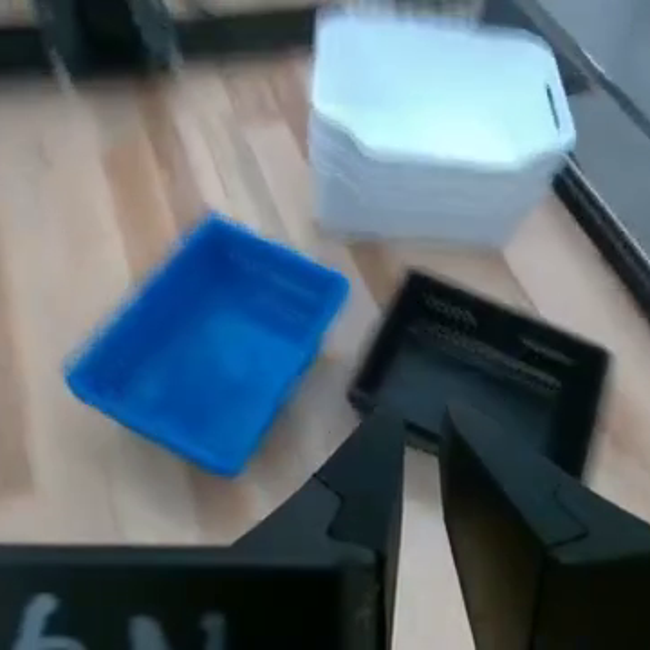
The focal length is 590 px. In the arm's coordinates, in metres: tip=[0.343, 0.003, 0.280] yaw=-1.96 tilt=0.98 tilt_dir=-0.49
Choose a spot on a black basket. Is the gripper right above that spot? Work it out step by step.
Black basket: pixel (484, 362)
Where the gripper would land: (317, 642)
Error right in the picture ≈ 0.119 m
Error up in the picture ≈ 0.200 m
Picture right, in the arm's axes = (cos(yaw), sin(yaw)) = (cos(-1.96), sin(-1.96)) = (-0.379, -0.925)
Picture up, in the arm's axes = (-sin(yaw), cos(yaw)) = (0.925, -0.379)
Move = error right × picture right + error up × picture up = 0.119 × (-0.379, -0.925) + 0.200 × (0.925, -0.379) = (0.140, -0.186) m
Target = tip + move = (0.343, 0.003) + (0.140, -0.186) = (0.483, -0.183) m
Length of the move = √(0.140² + (-0.186)²) = 0.233 m
Lined up (within 0.02 m)? 0.233 ≥ 0.02, so no
